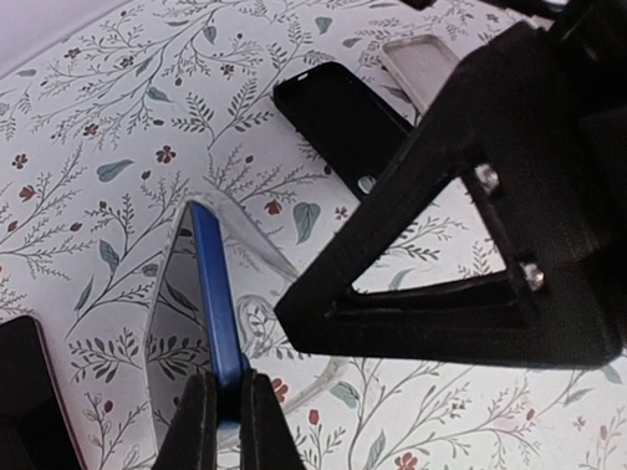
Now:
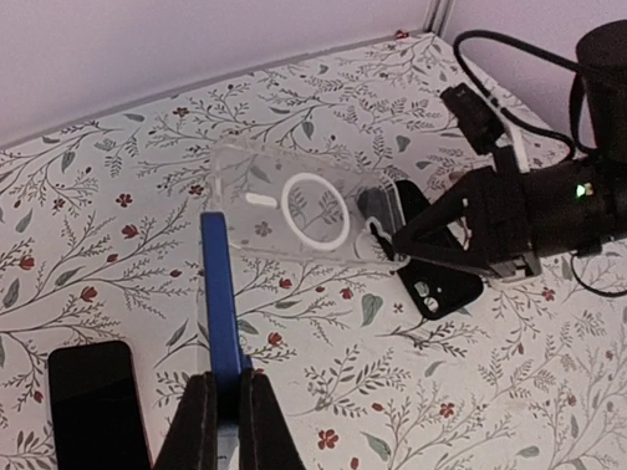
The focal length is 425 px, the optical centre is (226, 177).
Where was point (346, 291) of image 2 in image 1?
[272, 205]
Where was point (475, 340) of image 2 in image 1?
[449, 235]
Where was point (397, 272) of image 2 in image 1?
[334, 170]
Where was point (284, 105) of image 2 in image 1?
[182, 16]
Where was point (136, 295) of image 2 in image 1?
[38, 260]
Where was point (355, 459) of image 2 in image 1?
[313, 411]
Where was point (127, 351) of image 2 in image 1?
[35, 325]
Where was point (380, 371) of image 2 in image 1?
hidden
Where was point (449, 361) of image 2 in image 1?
[419, 267]
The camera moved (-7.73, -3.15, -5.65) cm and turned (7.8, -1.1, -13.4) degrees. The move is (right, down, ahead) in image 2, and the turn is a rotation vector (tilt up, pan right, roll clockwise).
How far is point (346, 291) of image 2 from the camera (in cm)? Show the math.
Same point in image 1: (272, 205)
Lens distortion: too large to triangulate
Estimated depth ≈ 35.7 cm
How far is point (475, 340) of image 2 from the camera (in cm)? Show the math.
Same point in image 1: (449, 235)
Lens distortion: too large to triangulate
Estimated depth ≈ 31.9 cm
